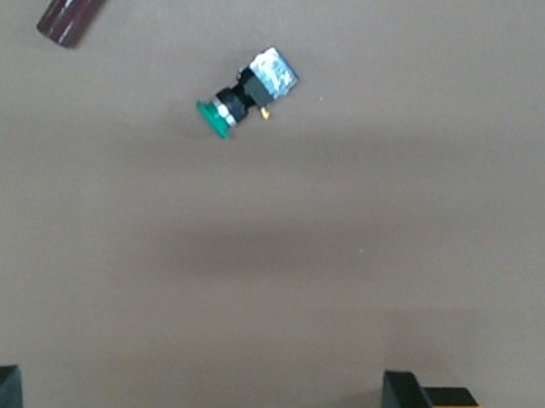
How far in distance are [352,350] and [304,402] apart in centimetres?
6.6

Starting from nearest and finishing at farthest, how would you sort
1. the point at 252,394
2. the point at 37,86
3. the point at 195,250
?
the point at 37,86, the point at 195,250, the point at 252,394

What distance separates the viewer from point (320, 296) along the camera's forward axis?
0.54m

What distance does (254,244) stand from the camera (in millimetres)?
529

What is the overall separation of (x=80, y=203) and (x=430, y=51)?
0.32m

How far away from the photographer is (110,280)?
0.53m

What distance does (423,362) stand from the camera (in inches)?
22.22

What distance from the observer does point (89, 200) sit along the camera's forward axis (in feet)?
1.68

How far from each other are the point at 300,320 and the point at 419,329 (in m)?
0.11

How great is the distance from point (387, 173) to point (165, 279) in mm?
210

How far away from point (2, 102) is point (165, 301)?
217mm

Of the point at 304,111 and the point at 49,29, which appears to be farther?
the point at 304,111

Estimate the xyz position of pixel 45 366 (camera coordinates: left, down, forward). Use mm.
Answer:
(203, 144, 547)

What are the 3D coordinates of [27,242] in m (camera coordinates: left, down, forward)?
(0.209, 0.033, 0.519)

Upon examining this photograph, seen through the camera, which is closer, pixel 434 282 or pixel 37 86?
pixel 37 86

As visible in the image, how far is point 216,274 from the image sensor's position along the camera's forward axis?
53.4 cm

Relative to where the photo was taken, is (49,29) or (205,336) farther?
(205,336)

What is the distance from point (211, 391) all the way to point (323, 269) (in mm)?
151

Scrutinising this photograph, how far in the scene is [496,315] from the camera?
0.56 m

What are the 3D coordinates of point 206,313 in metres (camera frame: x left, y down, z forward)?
(0.058, 0.096, 0.543)

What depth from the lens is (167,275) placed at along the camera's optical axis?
0.53 m

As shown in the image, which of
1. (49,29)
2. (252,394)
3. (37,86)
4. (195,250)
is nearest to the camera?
(49,29)

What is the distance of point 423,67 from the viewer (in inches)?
19.62
